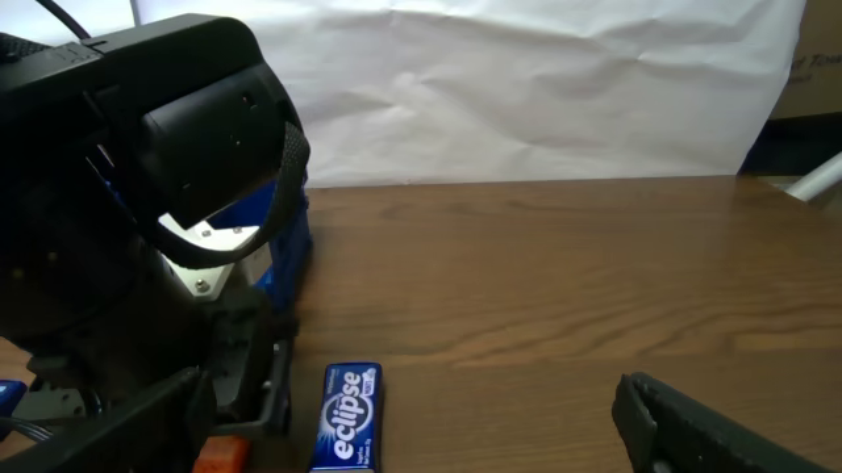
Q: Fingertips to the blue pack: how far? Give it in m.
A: 0.187 m
